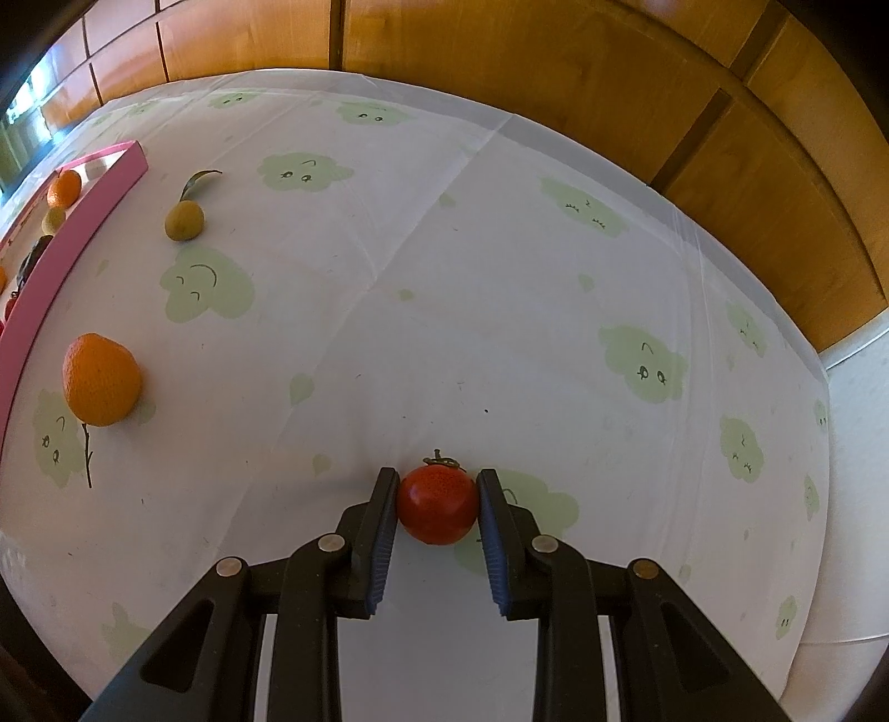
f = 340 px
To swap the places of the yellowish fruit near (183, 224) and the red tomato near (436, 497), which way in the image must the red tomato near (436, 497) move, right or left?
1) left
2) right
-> 1
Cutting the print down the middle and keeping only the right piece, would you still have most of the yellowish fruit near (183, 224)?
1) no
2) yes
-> 1
